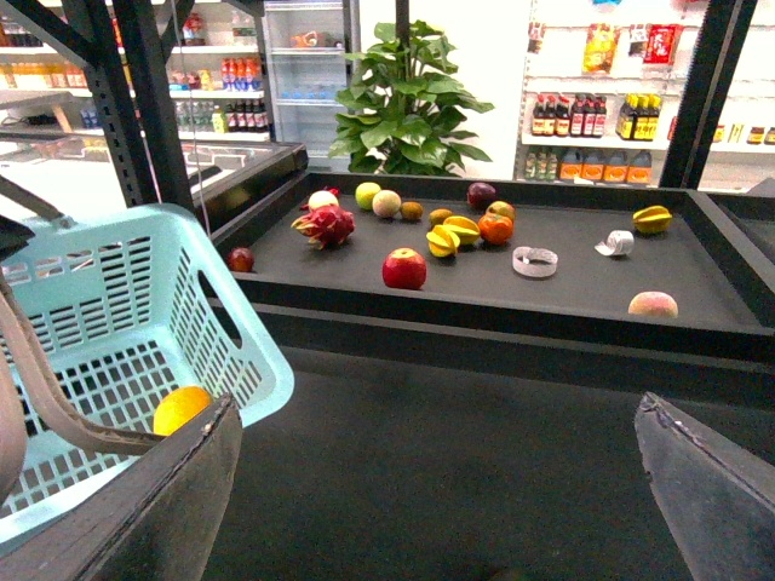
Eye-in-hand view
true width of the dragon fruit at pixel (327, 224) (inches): 4.1
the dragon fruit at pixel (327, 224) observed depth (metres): 1.218
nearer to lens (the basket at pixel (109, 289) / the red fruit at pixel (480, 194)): basket
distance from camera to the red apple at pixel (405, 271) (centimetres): 100.6
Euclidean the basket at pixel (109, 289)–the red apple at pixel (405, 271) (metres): 0.580
